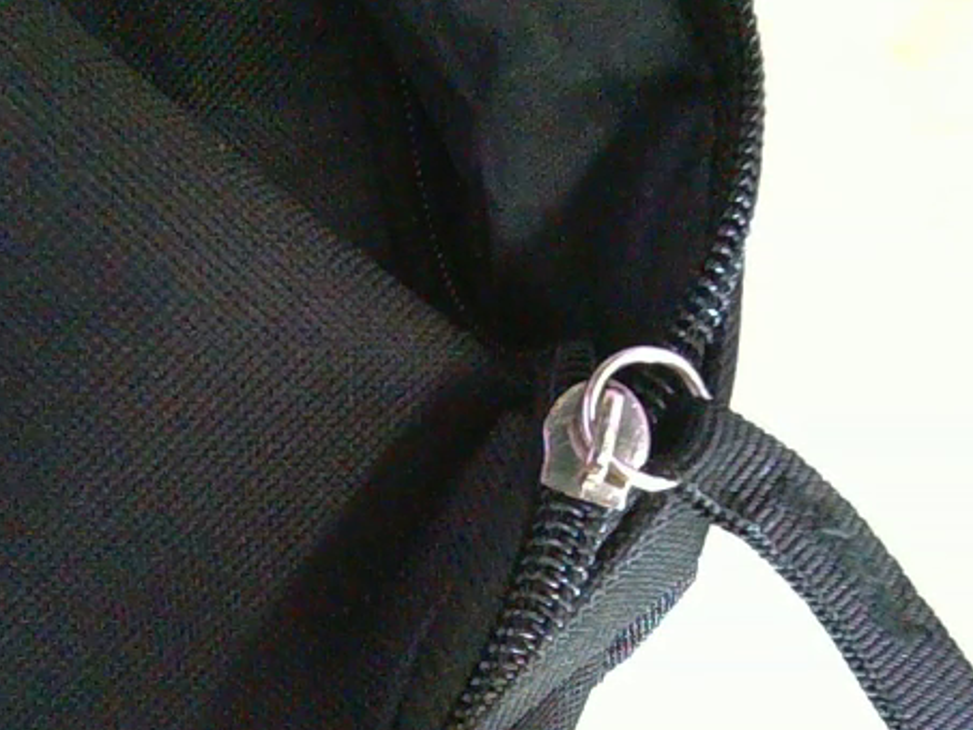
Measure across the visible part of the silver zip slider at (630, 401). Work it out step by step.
True span ≈ 1.6 cm
Endpoints: (591, 504), (652, 345)
Span in pixels = √((652 - 591)² + (504 - 345)²) = 170 px
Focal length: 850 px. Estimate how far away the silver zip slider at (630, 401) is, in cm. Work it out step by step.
Distance = focal length × true span / span in pixels = 850 × 1.6 / 170 = 8.0 cm
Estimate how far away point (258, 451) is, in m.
0.10
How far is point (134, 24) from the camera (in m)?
0.13
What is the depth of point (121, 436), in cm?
10.0
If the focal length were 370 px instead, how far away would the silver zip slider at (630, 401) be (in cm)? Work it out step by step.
Distance = focal length × true span / span in pixels = 370 × 1.6 / 170 = 3.5 cm
